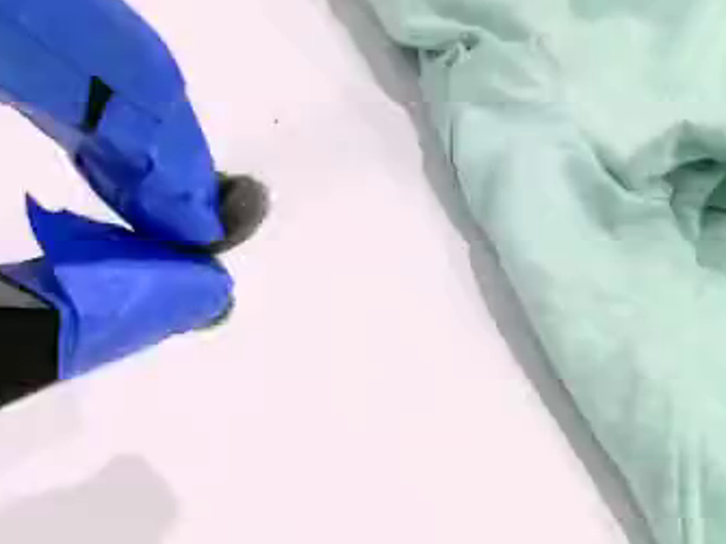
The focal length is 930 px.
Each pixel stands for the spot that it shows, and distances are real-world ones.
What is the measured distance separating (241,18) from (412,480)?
173 millimetres

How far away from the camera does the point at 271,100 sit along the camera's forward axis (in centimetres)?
23.9

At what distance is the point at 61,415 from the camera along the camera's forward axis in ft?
0.518

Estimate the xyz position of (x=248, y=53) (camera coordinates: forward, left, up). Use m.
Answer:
(0.257, 0.032, 0.066)

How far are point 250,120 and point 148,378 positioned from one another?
93mm

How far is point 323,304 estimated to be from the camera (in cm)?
18.2

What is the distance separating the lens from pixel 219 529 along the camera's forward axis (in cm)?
14.2

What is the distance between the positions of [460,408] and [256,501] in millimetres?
40

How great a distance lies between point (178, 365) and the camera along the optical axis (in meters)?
0.168

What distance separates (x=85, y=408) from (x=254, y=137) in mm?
95

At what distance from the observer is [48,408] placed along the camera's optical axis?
0.522 feet

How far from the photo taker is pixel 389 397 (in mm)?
164

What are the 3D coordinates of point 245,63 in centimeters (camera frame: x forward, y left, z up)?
(25.2, 3.2, 6.2)

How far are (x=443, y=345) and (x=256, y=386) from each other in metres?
0.036

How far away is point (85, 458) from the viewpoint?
0.152 metres

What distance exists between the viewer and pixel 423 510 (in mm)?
147

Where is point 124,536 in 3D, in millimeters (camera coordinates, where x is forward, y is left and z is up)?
(141, 37, -45)
